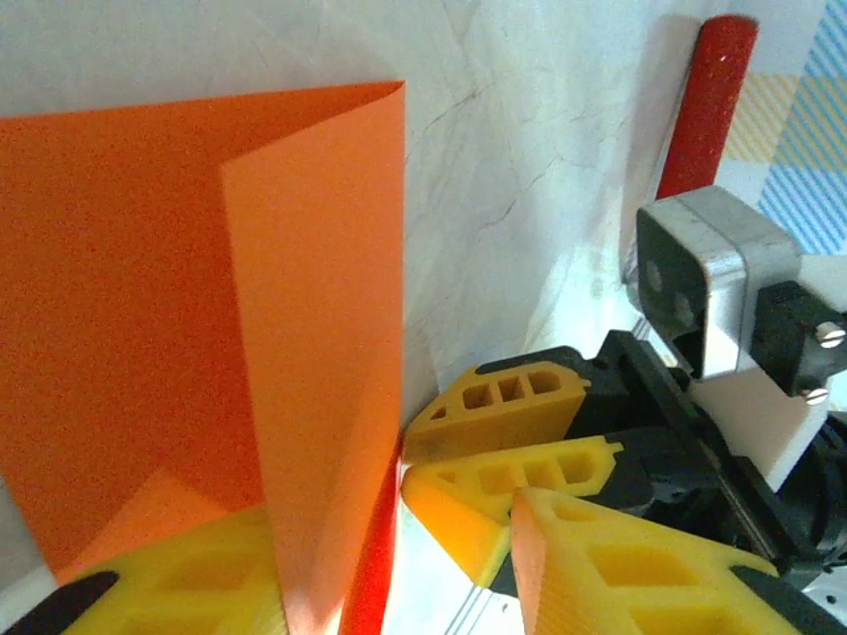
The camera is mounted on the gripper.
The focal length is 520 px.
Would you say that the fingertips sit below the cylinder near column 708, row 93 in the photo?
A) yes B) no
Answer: A) yes
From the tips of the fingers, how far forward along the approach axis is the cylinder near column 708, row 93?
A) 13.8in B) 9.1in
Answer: A) 13.8in
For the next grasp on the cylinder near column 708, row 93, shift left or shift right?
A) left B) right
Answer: B) right
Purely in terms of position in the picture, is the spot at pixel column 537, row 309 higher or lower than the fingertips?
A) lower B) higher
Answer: B) higher
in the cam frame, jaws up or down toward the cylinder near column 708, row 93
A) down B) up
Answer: B) up
